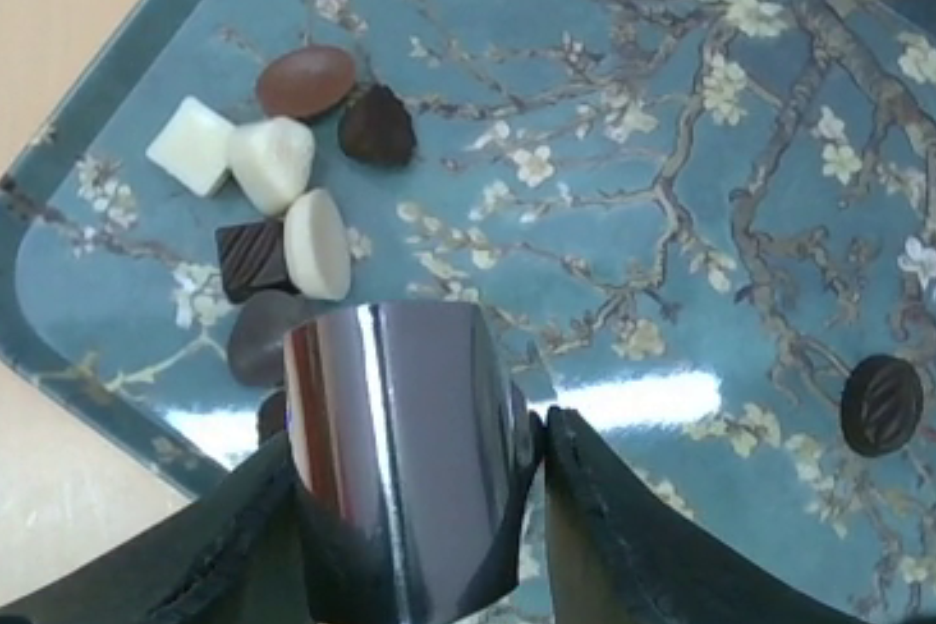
Would it be wrong to say the part of the tray near [732, 164] is in the right half of the picture? Answer: No
Starting from the middle of the photo, should the arm slide right or left to avoid the tray near [732, 164]? Answer: Left
